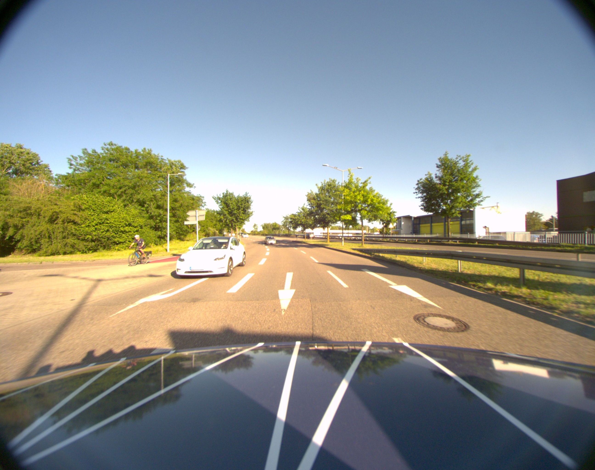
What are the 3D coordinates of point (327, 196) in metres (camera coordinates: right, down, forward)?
(4.01, -5.67, 28.93)

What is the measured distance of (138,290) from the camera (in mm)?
6907

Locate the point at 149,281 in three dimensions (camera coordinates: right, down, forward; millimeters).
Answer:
(-5893, 1722, 8234)

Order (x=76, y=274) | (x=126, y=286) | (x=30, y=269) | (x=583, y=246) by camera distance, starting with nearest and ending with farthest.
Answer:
(x=126, y=286), (x=76, y=274), (x=30, y=269), (x=583, y=246)

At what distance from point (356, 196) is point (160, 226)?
24993mm

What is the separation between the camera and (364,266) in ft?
34.8

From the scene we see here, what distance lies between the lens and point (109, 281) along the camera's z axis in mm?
8198

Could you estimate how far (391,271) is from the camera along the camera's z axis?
8.86m

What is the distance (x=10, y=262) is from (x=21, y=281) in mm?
10231

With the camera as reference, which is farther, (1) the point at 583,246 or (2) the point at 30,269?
(1) the point at 583,246

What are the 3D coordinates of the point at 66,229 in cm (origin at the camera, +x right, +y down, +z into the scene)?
(-2016, -71, 1817)

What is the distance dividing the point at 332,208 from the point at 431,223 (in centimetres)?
2465

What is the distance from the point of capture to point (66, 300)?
5734 millimetres

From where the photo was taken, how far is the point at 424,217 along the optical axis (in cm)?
4422

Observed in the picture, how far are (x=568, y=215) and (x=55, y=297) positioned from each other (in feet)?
125

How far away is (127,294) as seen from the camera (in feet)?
21.1

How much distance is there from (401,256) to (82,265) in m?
20.2

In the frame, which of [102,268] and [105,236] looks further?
[105,236]

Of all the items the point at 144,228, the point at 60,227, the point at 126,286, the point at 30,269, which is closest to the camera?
the point at 126,286

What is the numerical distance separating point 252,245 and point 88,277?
26.3 metres

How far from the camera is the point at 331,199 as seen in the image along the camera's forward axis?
31744 mm

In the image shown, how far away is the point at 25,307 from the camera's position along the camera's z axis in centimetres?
522

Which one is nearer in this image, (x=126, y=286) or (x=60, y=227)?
(x=126, y=286)
